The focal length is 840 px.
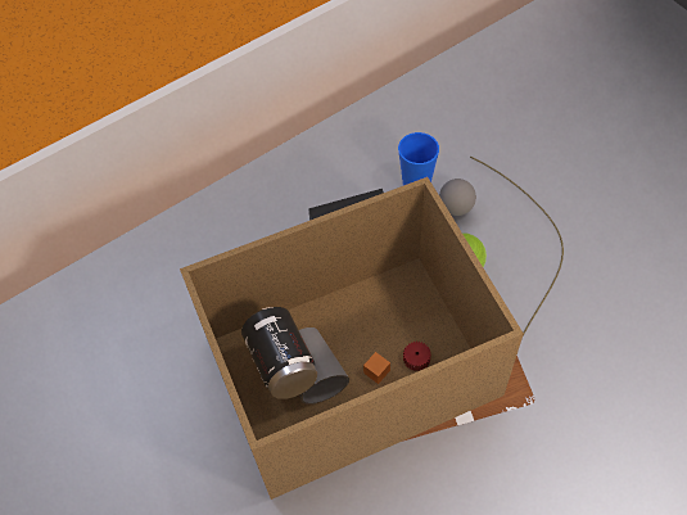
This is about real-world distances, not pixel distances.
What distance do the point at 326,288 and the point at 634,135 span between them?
68.7 cm

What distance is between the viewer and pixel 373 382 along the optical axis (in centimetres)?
136.2

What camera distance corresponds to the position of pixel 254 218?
60.83 inches

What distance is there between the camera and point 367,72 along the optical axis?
1.812 m

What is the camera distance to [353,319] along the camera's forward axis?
4.673 ft

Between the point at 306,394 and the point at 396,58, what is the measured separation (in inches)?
33.04

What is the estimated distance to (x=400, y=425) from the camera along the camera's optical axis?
124.7 centimetres

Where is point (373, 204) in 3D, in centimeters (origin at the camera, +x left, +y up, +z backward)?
(-4.5, 8.0, -128.8)

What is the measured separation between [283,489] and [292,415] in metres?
0.125

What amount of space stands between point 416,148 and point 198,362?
54.1cm

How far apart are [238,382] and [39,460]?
1.055 feet

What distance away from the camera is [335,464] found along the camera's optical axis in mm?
1264

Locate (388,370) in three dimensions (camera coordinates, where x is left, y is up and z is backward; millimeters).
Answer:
(-73, -183, -1361)

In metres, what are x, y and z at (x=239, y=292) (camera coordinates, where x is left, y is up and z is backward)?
(0.162, -0.054, -1.330)

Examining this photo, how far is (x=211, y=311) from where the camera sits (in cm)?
134.2

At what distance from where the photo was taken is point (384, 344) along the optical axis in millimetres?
1396

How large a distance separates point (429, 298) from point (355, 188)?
0.890 feet

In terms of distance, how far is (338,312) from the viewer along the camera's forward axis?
143.2 centimetres
